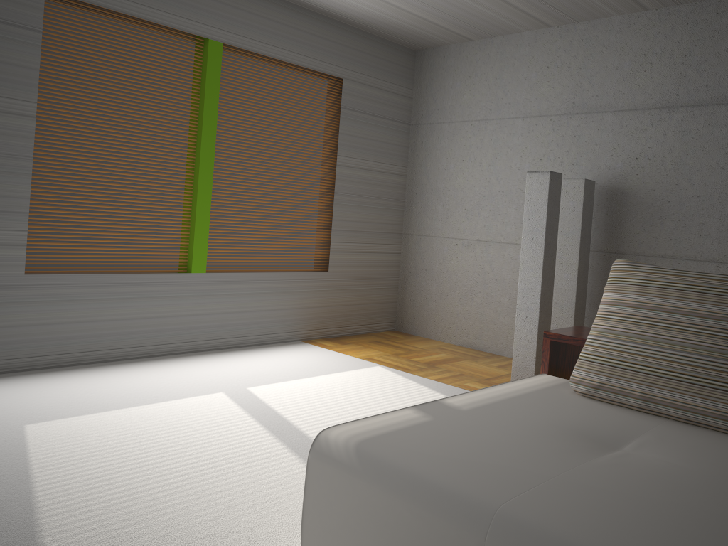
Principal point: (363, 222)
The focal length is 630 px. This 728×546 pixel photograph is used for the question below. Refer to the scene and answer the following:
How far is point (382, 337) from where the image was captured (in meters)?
6.58

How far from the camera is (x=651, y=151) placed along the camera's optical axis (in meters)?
5.20

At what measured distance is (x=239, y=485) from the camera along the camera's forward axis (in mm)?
2775

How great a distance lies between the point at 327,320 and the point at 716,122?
384cm

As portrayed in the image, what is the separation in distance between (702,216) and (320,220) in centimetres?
346

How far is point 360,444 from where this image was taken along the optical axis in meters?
1.94

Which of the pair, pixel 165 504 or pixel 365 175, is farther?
pixel 365 175

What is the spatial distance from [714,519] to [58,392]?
3630mm

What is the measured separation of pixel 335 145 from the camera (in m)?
6.34

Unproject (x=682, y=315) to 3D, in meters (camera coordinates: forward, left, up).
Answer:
(2.57, -1.30, -0.38)

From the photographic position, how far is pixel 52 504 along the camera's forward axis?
2473mm

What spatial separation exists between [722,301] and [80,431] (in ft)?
10.2

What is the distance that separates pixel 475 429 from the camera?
2.17m

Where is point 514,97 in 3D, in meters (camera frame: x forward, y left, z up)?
(6.12, -1.47, 1.22)

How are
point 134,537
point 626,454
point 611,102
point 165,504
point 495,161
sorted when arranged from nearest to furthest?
point 626,454
point 134,537
point 165,504
point 611,102
point 495,161

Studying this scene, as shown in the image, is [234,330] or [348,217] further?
[348,217]

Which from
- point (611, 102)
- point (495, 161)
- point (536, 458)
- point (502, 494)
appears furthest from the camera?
point (495, 161)

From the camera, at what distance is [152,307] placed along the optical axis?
16.2ft

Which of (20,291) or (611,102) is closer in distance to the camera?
(20,291)

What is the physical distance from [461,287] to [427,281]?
45 cm

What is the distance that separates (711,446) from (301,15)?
16.0 ft

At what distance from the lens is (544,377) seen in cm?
302

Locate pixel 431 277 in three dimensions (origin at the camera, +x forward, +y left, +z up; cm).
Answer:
(673, -72, -59)
